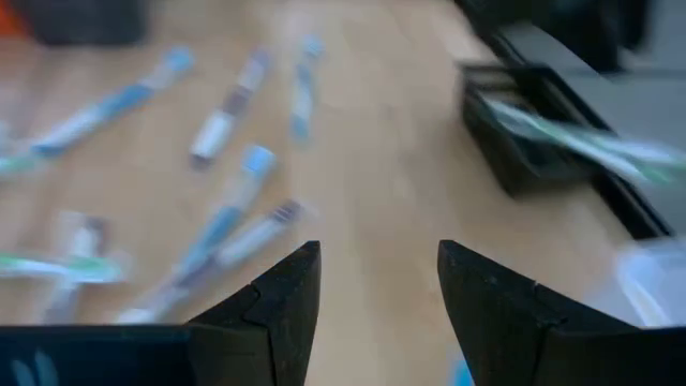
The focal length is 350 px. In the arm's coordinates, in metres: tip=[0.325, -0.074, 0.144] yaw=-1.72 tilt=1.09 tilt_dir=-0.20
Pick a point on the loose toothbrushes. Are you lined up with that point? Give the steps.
Loose toothbrushes: at (226, 219)
Where the gripper would land, going straight down: (341, 376)
Offset right in the picture ≈ -0.093 m
Offset up in the picture ≈ 0.109 m
Picture right, in the arm's axes = (cos(yaw), sin(yaw)) = (cos(-1.72), sin(-1.72)) = (-0.149, -0.989)
Picture up, in the arm's axes = (-sin(yaw), cos(yaw)) = (0.989, -0.149)
Move = offset right · picture right + offset up · picture up = -0.093 · (-0.149, -0.989) + 0.109 · (0.989, -0.149) = (0.122, 0.076) m
New position = tip + move = (0.325, -0.074) + (0.122, 0.076) = (0.447, 0.002) m
Length of the move = √(0.122² + 0.076²) = 0.144 m
Lined up (within 0.02 m)? 0.144 ≥ 0.02, so no
